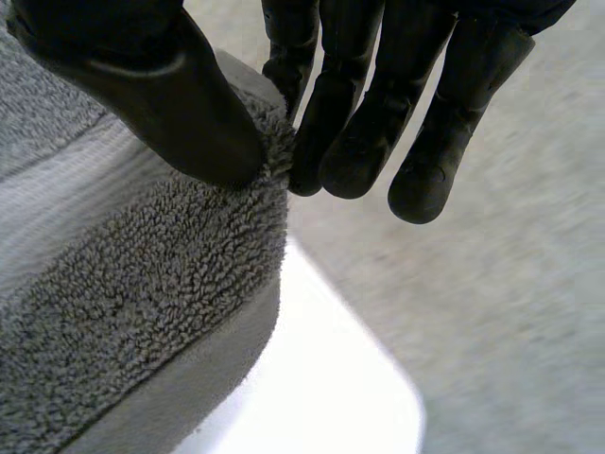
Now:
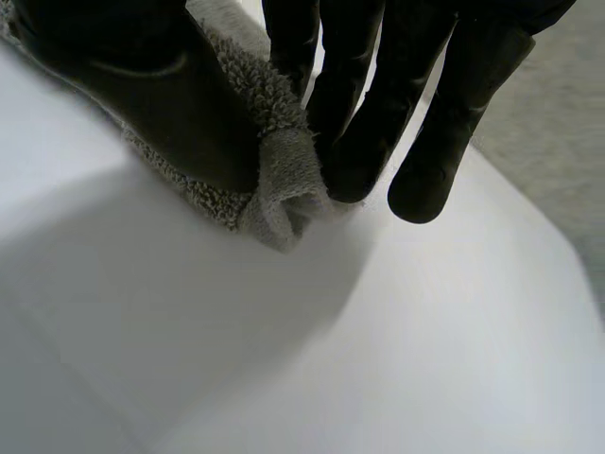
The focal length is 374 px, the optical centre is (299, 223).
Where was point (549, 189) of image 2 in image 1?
[408, 357]
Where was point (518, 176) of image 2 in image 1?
[386, 343]
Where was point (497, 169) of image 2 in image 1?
[370, 335]
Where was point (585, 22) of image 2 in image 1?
[425, 243]
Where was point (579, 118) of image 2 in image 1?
[426, 309]
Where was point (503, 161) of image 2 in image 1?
[375, 329]
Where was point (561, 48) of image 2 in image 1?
[412, 257]
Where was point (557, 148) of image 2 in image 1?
[412, 327]
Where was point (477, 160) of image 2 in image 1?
[349, 331]
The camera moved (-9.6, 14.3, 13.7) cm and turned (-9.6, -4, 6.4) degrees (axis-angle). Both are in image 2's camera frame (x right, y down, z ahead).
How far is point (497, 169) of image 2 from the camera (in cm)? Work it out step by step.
Same point in image 1: (370, 335)
Lens distortion: small
With the camera's turn undone = (370, 335) rotated by (9.6, 4, -6.4) degrees = (403, 261)
Parallax in x = 403 - 497 = -94 px
Pixels from centre = 403 - 299 = 104 px
Depth = (focal length * move right - pixels from centre * move ahead) / parallax = (374 * (-9.6) - 104 * 13.7) / (-94) = (-3590.4 - 1424.8) / (-94) = -5015.2 / (-94) = 53.4 cm
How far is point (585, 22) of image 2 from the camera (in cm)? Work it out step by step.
Same point in image 1: (425, 243)
Lens distortion: small
With the camera's turn undone = (425, 243) rotated by (9.6, 4, -6.4) degrees = (454, 164)
Parallax in y = 164 - 22 = 142 px
Pixels from centre = 164 - 223 = -59 px
Depth = (focal length * move down - pixels from centre * move ahead) / parallax = (374 * 14.3 - (-59) * 13.7) / 142 = (5348.2 - (-808.3)) / 142 = 6156.5 / 142 = 43.4 cm
